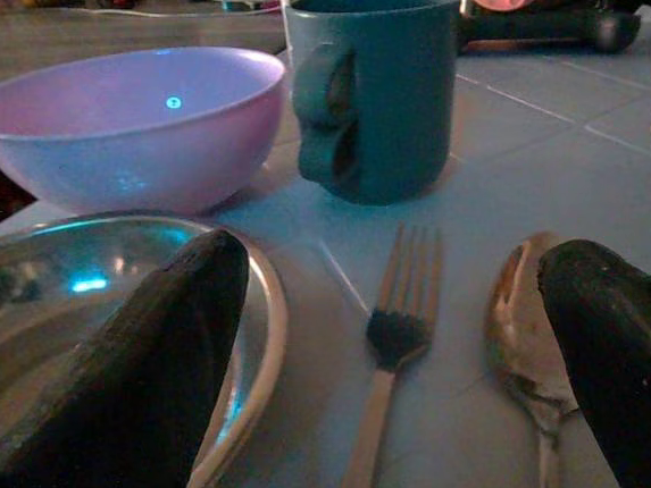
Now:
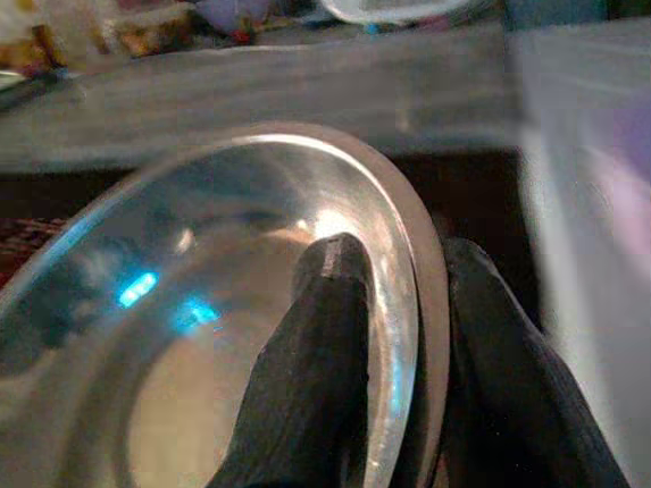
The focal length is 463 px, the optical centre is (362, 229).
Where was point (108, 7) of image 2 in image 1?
out of view
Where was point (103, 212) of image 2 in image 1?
out of view
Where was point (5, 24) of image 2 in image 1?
out of view
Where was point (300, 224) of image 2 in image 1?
out of view
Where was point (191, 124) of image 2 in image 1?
[4, 66]
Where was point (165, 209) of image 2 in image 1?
out of view
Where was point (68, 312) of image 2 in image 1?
out of view
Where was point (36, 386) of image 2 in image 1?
out of view
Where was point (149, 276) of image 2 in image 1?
out of view
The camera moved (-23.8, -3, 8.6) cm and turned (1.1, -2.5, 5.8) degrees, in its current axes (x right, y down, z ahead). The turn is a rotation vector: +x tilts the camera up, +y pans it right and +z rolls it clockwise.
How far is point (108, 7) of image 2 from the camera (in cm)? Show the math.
Match in image 1: out of view, so can't triangulate
Depth: about 80.4 cm
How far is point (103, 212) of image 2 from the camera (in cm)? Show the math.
Match in image 1: out of view, so can't triangulate
Depth: about 16.4 cm
